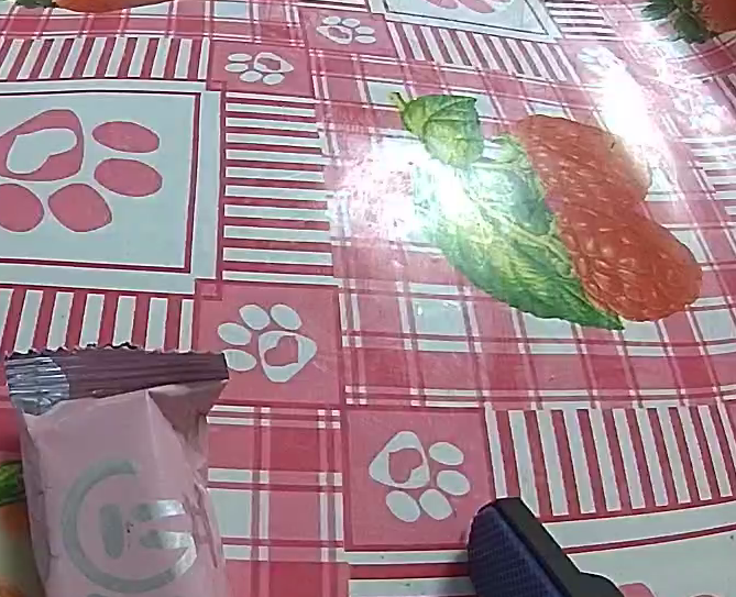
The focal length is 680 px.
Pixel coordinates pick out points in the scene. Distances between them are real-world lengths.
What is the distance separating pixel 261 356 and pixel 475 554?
0.057 meters

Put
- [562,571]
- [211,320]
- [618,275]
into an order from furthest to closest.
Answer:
[618,275] > [211,320] > [562,571]

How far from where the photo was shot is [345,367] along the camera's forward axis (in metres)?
0.137

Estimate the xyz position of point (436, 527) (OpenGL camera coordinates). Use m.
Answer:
(0.014, -0.042, -0.121)

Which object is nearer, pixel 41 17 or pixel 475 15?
pixel 41 17

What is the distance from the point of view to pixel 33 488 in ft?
0.304

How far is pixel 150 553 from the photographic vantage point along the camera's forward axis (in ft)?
0.292

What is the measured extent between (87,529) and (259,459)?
1.50 inches

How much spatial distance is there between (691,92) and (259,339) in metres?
0.193

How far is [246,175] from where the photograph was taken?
0.163 metres

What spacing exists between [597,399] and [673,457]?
0.076ft

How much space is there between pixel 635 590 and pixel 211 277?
0.111 m

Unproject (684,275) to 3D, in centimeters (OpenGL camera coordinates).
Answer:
(9.0, 0.6, -17.6)

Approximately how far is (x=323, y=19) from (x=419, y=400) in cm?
14.2

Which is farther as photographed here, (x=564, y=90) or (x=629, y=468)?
(x=564, y=90)

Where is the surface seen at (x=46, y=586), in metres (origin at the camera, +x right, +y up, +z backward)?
(-0.045, -0.043, -0.085)

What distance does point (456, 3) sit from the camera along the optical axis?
0.242 metres

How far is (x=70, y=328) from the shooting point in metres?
0.127

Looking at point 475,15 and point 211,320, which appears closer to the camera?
point 211,320

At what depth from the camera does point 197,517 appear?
0.318 ft

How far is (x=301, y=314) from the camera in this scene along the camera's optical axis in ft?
0.467

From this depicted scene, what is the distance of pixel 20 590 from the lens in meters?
0.095

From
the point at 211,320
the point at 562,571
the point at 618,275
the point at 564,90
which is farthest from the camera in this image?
the point at 564,90
